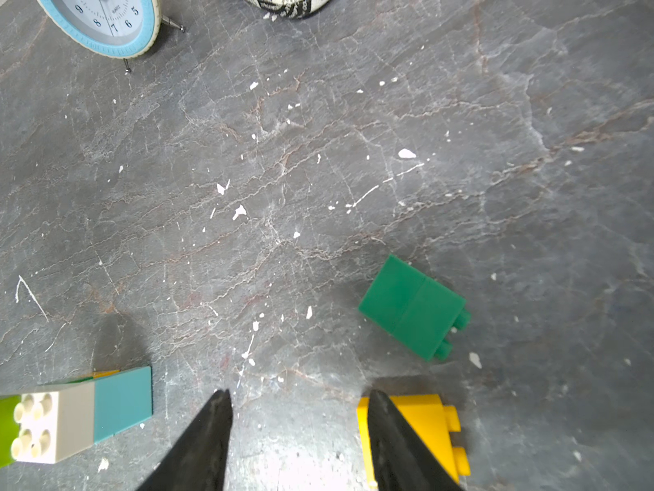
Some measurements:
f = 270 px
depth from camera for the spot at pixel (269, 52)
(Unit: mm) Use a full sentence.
The spot at pixel (269, 52) lies at roughly 199 mm from the camera.

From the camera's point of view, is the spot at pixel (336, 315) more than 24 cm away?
No

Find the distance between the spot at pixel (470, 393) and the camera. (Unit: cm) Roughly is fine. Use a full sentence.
Measured from the camera, the spot at pixel (470, 393) is 14 cm away.

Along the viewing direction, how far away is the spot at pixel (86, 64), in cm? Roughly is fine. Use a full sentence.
From the lens, the spot at pixel (86, 64) is about 26 cm away.

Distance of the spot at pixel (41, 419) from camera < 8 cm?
No

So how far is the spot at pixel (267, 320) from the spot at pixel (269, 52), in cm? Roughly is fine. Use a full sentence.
Taking depth into account, the spot at pixel (267, 320) and the spot at pixel (269, 52) are 18 cm apart.

